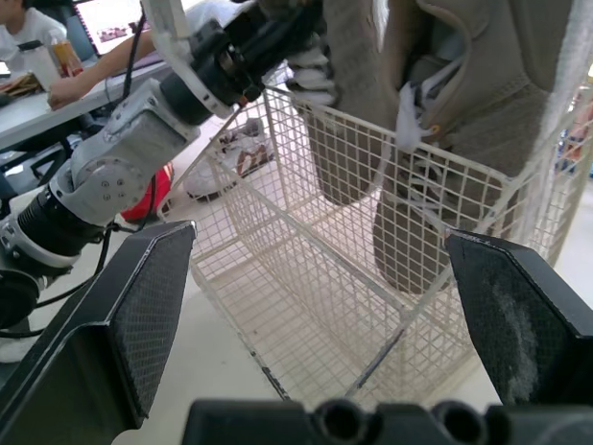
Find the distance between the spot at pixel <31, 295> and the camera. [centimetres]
29.4

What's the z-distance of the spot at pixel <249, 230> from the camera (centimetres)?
42.5

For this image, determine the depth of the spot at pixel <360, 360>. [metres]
0.319

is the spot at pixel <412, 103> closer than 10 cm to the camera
no

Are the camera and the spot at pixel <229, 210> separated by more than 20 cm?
yes

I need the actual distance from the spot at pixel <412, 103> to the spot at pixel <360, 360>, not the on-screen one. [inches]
8.6

